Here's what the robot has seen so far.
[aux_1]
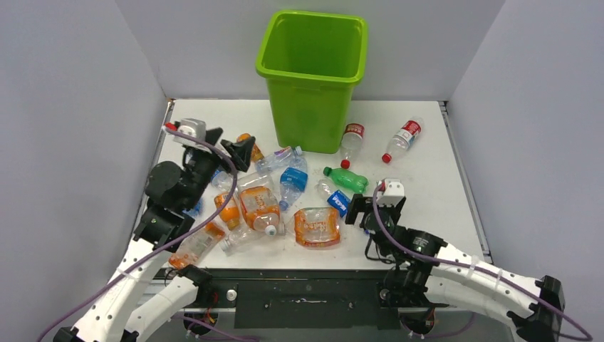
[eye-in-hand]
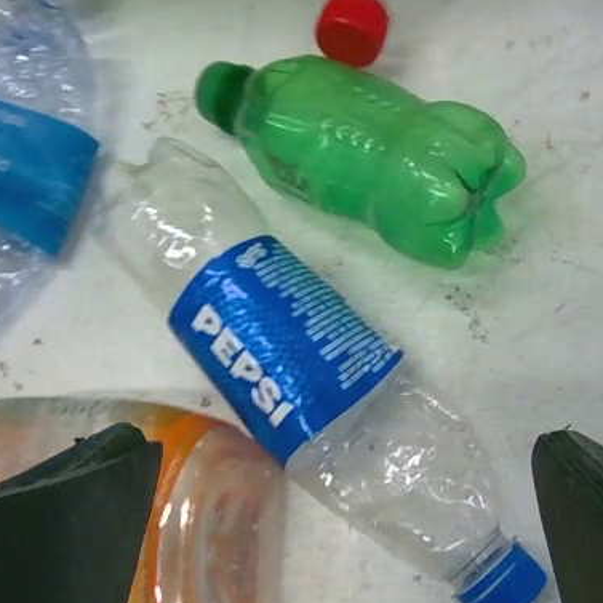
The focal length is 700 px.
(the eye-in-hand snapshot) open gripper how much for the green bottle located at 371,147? ~56 millimetres
